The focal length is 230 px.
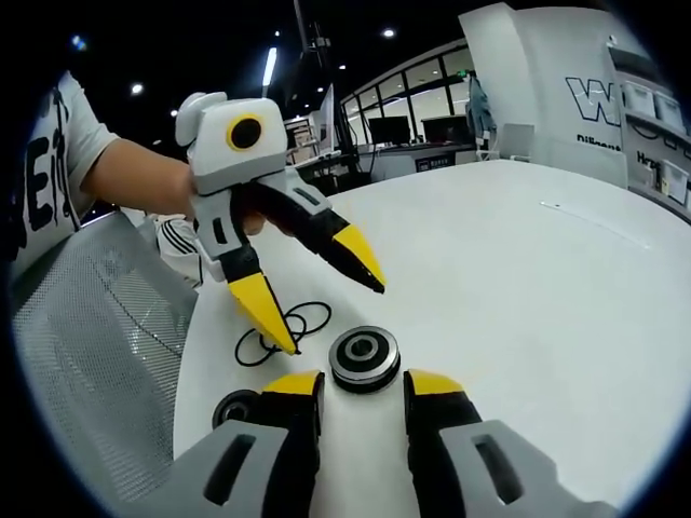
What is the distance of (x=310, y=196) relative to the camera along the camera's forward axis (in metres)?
0.170

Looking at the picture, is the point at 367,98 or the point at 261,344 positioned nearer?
the point at 261,344

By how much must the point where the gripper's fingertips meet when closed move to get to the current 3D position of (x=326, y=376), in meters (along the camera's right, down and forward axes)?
(-0.024, 0.011, 0.010)

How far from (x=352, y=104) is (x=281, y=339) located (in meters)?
5.243

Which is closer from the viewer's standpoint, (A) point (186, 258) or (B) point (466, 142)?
(A) point (186, 258)

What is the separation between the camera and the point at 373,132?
7.450ft

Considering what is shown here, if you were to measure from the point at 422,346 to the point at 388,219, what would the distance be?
0.258 metres

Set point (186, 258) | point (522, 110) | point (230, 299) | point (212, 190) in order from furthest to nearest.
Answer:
point (522, 110) > point (186, 258) > point (230, 299) > point (212, 190)

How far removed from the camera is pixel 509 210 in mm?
307

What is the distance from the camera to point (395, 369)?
0.405ft

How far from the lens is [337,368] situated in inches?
4.87

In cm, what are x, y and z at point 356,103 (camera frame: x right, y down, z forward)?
(0.1, -333.0, 385.4)

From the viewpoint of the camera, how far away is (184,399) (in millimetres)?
121

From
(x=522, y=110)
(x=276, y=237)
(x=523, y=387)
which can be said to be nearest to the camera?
(x=523, y=387)

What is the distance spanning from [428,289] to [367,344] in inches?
3.37

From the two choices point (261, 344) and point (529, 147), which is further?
point (529, 147)

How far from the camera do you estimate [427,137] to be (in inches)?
102.91

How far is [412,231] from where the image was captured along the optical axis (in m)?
0.304

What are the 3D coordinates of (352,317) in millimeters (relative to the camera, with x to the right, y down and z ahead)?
(-3, 43, 181)

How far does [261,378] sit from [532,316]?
0.673ft

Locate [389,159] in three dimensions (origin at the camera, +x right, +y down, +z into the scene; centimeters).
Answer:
(32.3, -105.2, 209.2)

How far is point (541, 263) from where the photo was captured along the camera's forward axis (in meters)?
0.178

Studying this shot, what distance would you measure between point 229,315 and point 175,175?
161mm

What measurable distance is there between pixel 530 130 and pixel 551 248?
6.981 feet

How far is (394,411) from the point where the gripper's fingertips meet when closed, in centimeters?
3.2

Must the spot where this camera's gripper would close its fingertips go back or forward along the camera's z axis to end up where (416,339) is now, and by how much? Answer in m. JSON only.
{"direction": "forward", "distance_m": 0.022}

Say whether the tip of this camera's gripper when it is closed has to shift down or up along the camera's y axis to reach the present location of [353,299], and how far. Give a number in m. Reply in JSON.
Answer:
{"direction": "up", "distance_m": 0.031}
